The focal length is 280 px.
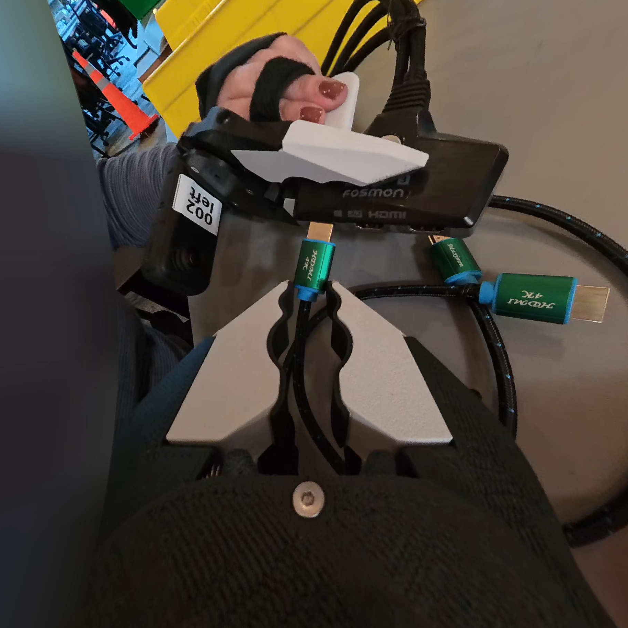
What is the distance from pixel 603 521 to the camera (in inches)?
4.04

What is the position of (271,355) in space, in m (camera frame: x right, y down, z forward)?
(-0.014, 0.014, 0.093)

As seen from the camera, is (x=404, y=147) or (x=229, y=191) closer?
(x=404, y=147)

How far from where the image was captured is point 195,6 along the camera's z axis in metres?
0.347

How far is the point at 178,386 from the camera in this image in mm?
78

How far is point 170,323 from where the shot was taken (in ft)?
1.425

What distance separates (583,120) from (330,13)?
233mm

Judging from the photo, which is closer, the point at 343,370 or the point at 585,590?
the point at 585,590

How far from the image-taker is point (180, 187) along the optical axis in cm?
18.9

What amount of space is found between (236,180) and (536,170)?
0.179m

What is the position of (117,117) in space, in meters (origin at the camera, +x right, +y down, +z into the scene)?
(-2.605, -2.606, 3.580)

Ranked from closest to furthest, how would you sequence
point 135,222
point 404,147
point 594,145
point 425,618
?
point 425,618 → point 404,147 → point 594,145 → point 135,222

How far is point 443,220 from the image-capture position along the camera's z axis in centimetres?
11.3

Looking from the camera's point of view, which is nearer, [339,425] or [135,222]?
[339,425]

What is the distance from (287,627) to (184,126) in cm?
37.7

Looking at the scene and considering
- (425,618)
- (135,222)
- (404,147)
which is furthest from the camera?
(135,222)

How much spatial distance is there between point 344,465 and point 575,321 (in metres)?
0.132

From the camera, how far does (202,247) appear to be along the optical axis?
203 millimetres

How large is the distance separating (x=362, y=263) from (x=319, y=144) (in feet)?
0.288

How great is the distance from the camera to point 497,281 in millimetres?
130

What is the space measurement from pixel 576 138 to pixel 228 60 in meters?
0.207

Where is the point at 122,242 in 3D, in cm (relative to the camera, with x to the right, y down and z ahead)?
(-24.7, -9.1, 35.1)

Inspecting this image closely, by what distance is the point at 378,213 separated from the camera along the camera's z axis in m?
0.127
